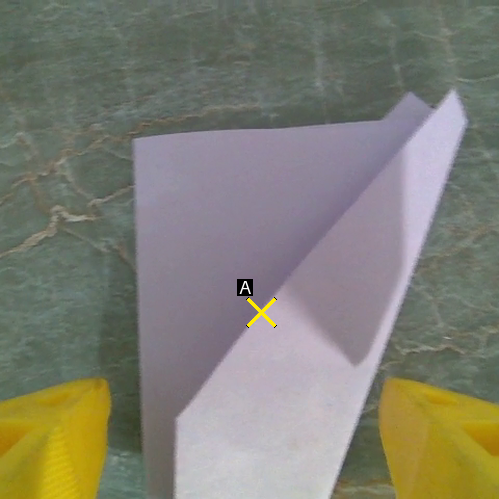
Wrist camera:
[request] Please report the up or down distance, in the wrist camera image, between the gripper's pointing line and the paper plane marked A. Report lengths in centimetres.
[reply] Up 1.0cm.
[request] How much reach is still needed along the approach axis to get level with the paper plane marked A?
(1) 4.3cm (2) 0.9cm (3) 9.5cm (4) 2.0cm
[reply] 4
